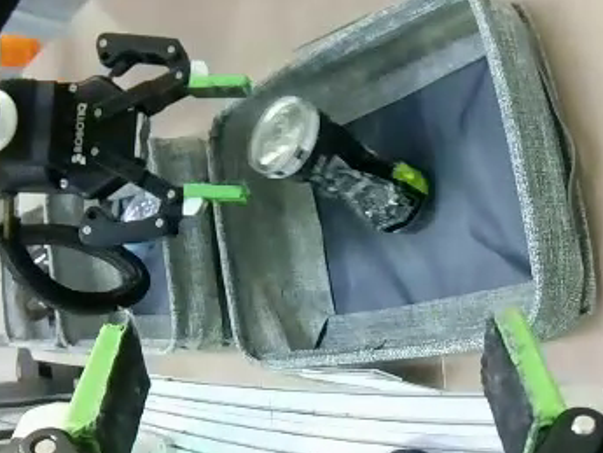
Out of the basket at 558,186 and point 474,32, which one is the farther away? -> point 474,32
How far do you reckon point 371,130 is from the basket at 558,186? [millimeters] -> 192
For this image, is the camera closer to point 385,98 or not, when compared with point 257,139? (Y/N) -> N
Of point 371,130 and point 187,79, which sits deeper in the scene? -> point 371,130
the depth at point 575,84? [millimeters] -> 386
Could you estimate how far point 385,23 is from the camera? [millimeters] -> 404
